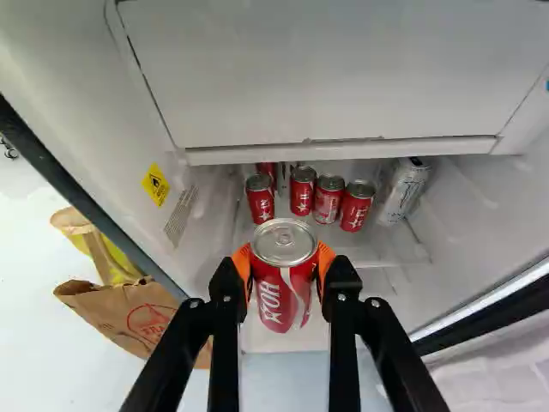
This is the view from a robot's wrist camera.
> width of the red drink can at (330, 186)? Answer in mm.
Looks like 50 millimeters.
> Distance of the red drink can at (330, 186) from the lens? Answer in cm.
38 centimeters or so.
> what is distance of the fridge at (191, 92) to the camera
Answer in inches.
It's about 6 inches away.
